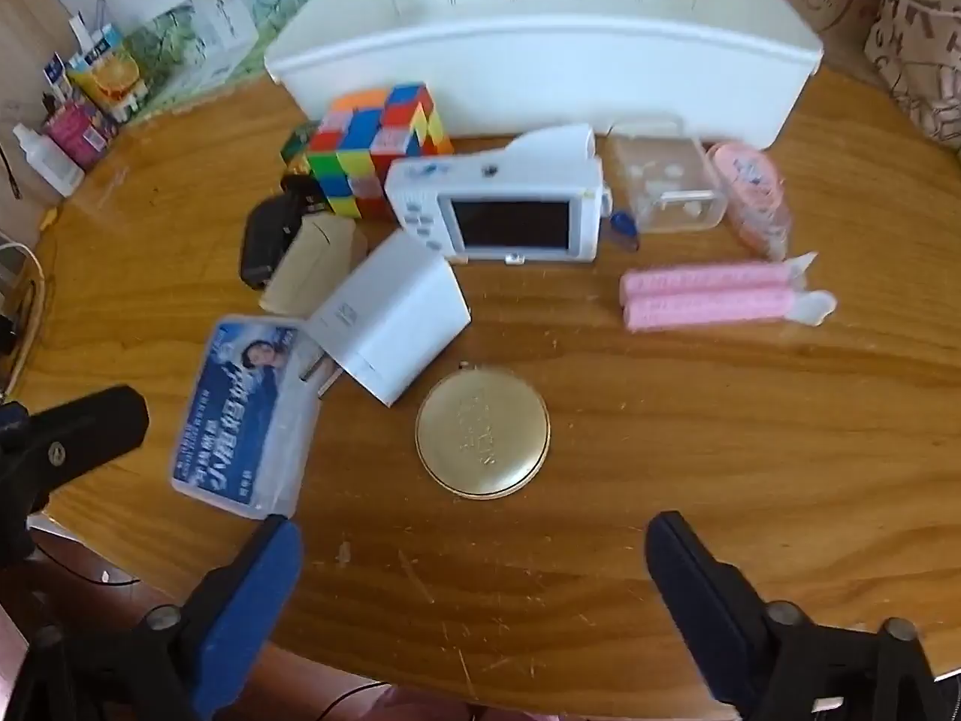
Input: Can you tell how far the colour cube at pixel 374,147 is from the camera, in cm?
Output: 19.0 centimetres
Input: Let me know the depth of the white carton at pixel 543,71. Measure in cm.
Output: 19.4 centimetres
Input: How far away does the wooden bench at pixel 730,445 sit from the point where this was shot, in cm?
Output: 17.4 centimetres
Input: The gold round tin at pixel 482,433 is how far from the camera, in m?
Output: 0.177 metres
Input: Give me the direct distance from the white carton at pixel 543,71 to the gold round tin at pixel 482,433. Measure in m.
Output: 0.182 metres
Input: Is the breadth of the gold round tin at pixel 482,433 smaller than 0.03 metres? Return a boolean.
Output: false
